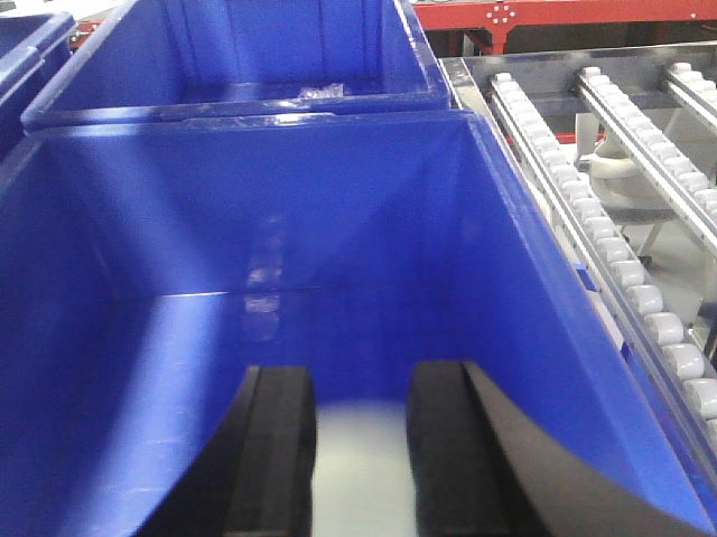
How far apart, point to point, are point 466,208 and the green plate at 361,471?
Answer:
21.5 cm
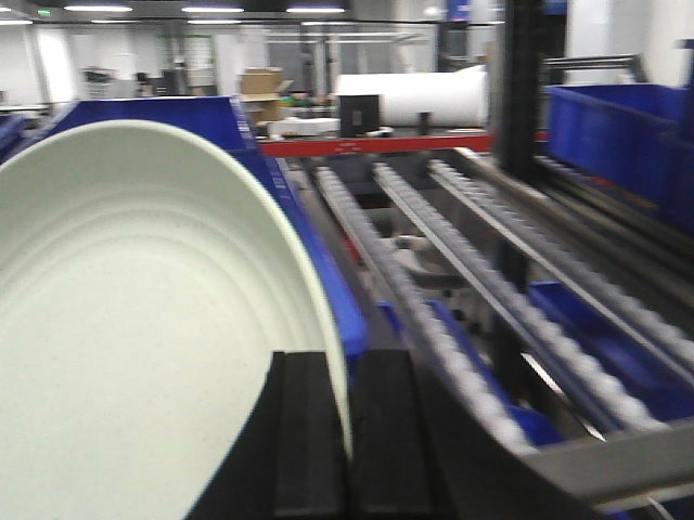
How far apart, point to point, are the pale mint-green plate at 131,335 and the black upright post at 519,87?
Answer:
111.6 cm
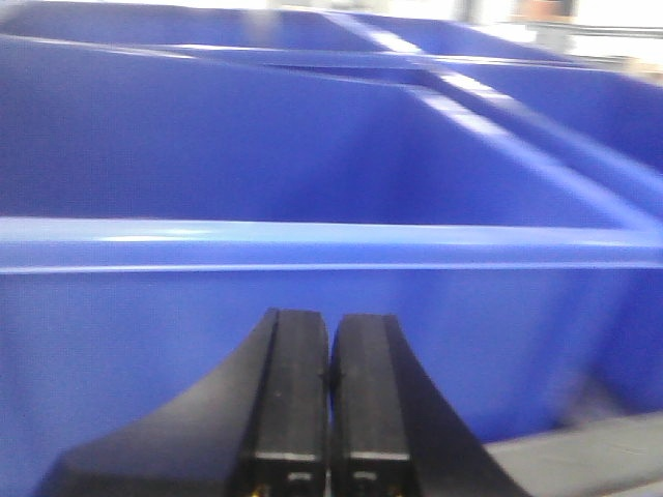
How far apart, point to point, are point 249,409 and the blue bin at 311,290?
Answer:
15.2 cm
